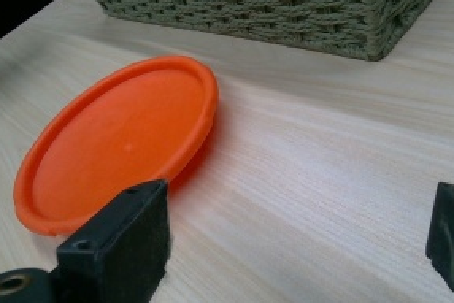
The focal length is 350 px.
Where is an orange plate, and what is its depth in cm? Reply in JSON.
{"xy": [121, 140], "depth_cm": 24.5}
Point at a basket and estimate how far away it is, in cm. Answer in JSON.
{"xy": [343, 18], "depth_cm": 20.2}
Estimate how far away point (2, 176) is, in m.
0.29
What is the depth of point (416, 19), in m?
0.22
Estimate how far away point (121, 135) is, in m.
0.25
